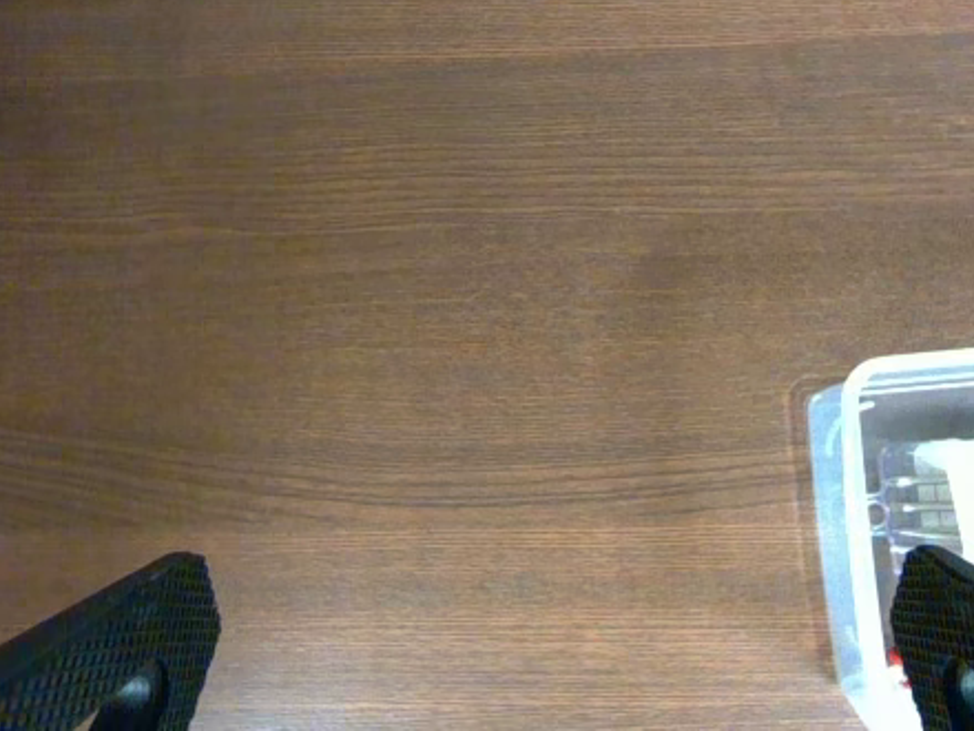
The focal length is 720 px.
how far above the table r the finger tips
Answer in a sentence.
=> I'd estimate 31.4 centimetres.
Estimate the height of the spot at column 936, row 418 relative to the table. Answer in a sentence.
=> It's 0.0 centimetres up.
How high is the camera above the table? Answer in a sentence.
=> The camera is at 41.3 centimetres.
